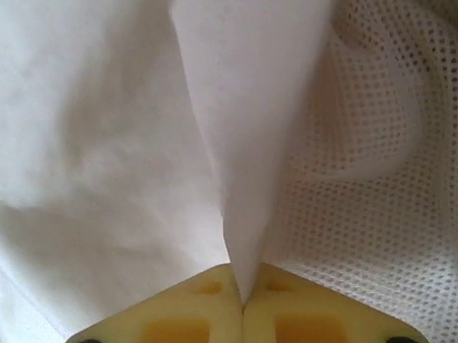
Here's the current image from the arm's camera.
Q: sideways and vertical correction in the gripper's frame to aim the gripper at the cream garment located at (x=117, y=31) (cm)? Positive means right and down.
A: (-3.6, -3.6)
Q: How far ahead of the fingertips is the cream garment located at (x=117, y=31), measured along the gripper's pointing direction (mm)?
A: 66
